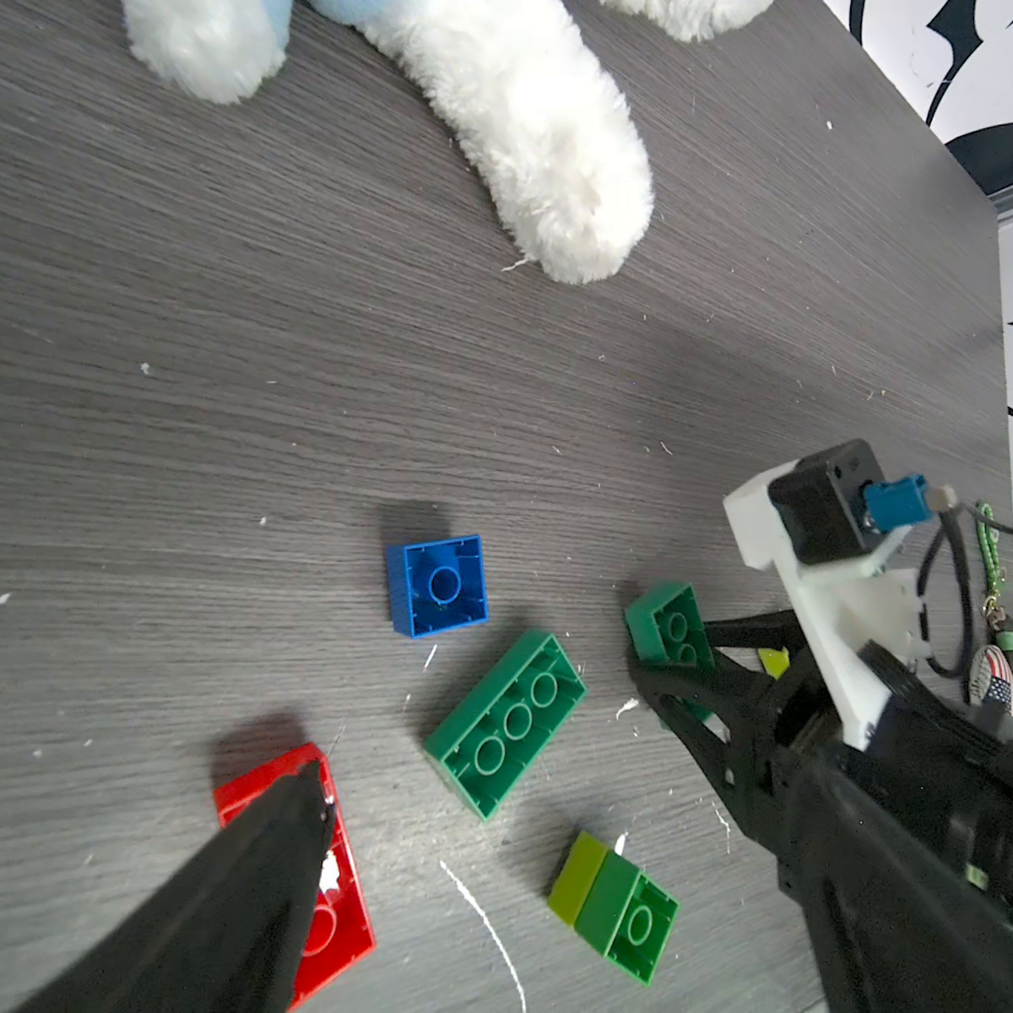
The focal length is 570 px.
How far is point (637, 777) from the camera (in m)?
0.286
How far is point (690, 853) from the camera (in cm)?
30.3
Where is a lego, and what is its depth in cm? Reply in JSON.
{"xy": [484, 744], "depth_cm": 22.4}
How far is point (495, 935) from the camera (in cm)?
23.5
